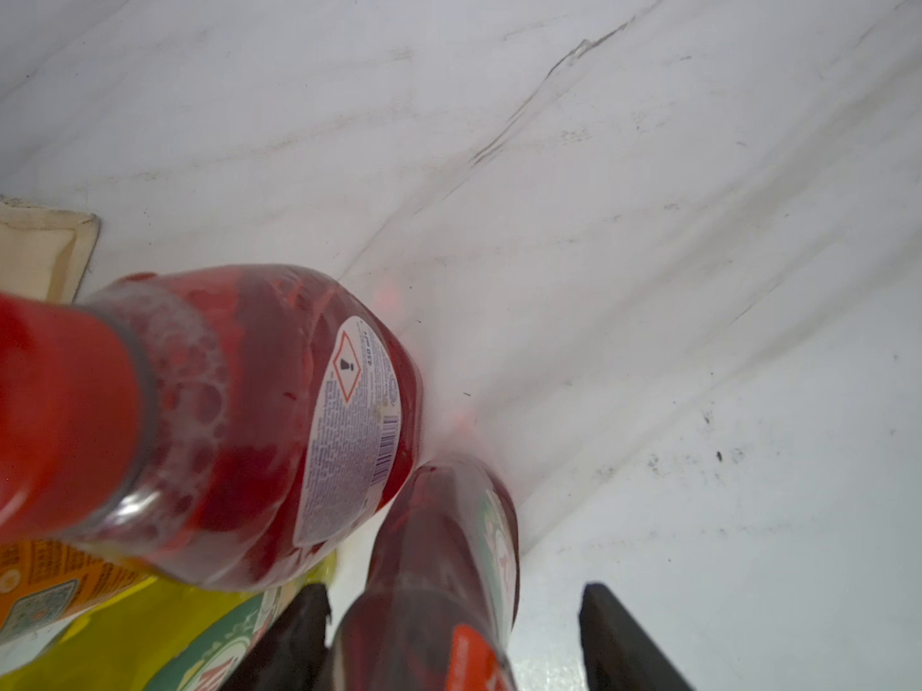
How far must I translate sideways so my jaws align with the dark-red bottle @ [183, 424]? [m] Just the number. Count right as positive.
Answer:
-0.043
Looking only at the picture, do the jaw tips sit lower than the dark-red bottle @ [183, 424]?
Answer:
yes
